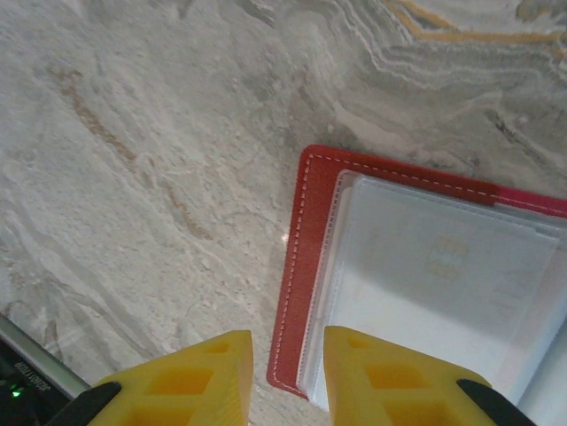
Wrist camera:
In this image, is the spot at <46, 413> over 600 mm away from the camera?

No.

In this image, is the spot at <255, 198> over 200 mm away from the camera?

No.

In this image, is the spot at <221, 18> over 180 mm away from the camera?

No.

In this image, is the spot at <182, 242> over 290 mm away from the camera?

No.

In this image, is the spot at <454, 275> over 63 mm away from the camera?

Yes.

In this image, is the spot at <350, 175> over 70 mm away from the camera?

Yes.

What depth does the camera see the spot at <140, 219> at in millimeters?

175 mm.

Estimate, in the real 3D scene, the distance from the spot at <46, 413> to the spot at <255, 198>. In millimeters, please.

292 mm.

